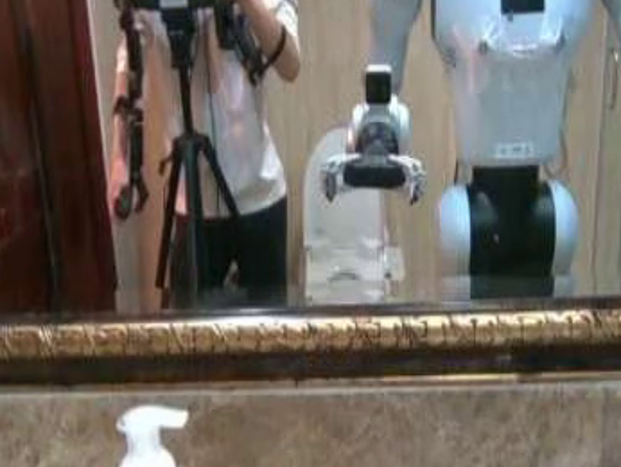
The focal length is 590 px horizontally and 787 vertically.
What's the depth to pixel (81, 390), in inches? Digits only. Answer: 20.7
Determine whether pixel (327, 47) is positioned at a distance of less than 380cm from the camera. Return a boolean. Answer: true
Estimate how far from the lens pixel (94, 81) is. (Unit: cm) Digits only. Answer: 181.0
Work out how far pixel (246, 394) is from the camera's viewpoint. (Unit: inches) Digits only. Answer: 19.9
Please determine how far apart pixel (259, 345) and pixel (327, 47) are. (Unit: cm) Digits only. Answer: 242.9
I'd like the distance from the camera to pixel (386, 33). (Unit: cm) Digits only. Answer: 104.3
